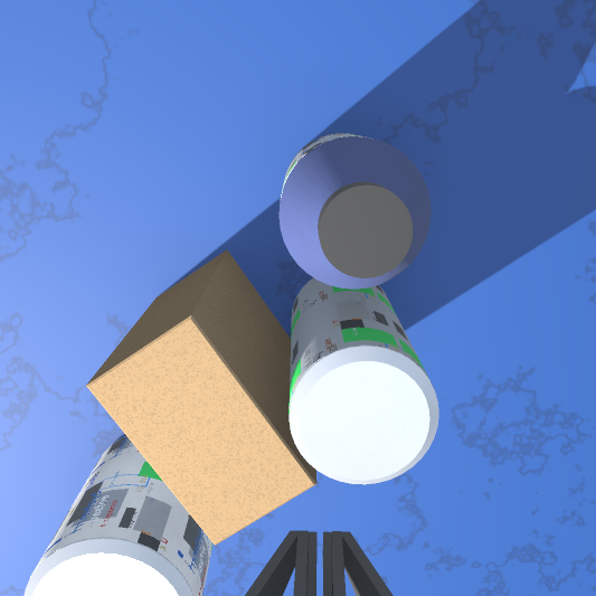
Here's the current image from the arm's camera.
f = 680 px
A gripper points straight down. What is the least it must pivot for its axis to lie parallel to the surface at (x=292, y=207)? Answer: 30°
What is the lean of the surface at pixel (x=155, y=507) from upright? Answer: 0°
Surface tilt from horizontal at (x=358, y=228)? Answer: 0°
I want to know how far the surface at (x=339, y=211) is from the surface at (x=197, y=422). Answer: 0.092 meters
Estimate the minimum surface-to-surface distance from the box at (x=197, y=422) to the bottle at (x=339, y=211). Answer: 0.037 meters
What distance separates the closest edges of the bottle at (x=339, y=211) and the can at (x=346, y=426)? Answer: 0.011 meters
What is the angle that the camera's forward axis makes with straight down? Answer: 14°
